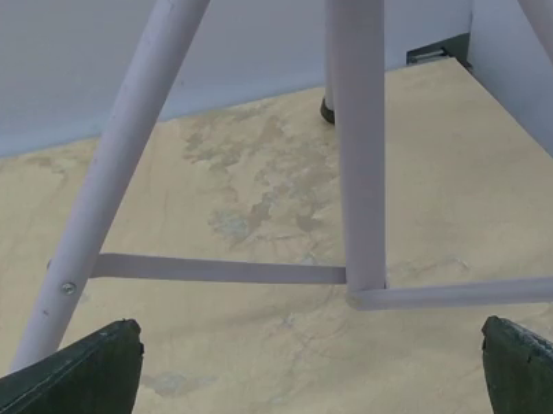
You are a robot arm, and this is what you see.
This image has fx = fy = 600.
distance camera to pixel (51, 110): 52.2 centimeters
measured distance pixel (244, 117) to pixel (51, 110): 16.5 centimeters
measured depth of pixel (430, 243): 36.9 centimeters
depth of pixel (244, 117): 50.4 centimeters
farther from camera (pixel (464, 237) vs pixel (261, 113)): pixel (261, 113)
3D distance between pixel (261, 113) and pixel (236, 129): 2.8 centimeters
